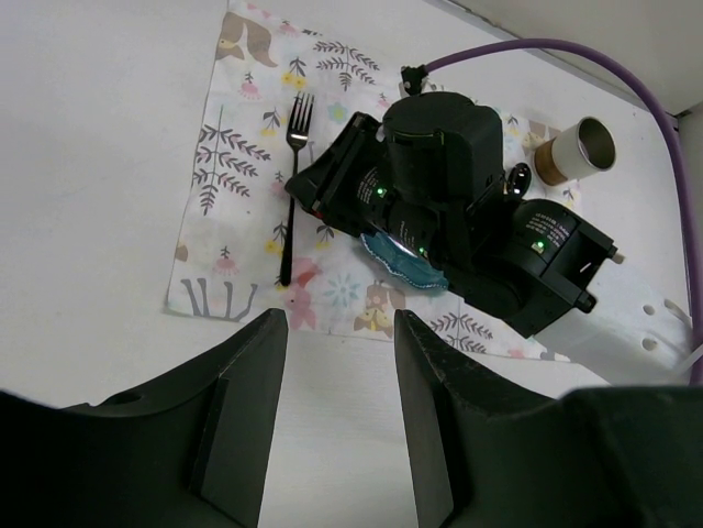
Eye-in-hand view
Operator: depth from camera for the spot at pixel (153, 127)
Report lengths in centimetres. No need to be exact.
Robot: 41 cm
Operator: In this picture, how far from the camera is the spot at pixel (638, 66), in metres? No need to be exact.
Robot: 0.74 m
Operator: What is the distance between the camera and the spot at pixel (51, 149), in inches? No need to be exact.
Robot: 15 in
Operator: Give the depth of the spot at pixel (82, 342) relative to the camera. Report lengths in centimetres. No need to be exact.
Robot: 36 cm
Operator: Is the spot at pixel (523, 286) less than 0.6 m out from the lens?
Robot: yes
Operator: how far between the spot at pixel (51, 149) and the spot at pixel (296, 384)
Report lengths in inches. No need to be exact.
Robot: 12 in
